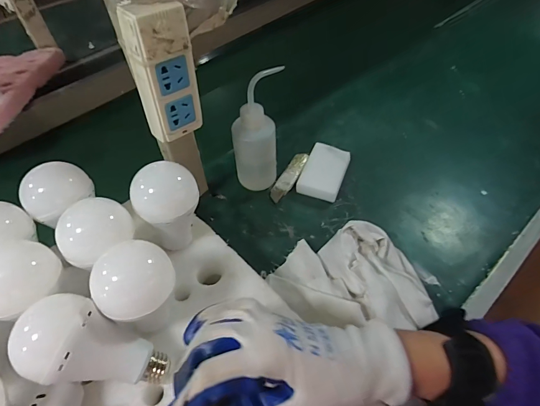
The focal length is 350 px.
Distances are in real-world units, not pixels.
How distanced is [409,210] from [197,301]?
34.6 cm

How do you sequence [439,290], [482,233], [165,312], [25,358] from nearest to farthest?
[25,358] → [165,312] → [439,290] → [482,233]

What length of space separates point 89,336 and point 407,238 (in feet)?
1.325

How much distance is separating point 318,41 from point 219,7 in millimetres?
760

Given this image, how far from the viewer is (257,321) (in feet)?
0.779

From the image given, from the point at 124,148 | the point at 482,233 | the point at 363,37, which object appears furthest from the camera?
the point at 363,37

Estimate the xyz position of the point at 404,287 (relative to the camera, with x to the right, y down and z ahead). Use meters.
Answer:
(0.148, 0.094, 0.383)

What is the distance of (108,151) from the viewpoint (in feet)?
2.288

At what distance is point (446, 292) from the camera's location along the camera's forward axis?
1.424 ft

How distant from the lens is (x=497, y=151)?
1.966 feet

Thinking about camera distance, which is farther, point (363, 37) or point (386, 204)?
point (363, 37)

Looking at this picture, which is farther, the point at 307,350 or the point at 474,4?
the point at 474,4

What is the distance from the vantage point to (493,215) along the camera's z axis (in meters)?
0.510

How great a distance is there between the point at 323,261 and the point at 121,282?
0.840 ft

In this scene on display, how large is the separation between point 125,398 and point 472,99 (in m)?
0.756

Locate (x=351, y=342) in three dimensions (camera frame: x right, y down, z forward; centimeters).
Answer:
(5.6, 9.5, 23.8)

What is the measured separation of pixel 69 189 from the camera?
35.9 cm

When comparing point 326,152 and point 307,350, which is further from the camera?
point 326,152

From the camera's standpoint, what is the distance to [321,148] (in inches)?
22.47

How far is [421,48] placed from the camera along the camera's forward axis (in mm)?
828

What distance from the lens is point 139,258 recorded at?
0.291 meters

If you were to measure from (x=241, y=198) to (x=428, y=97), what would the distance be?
466mm

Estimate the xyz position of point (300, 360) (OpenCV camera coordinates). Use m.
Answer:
(0.019, 0.097, 0.214)
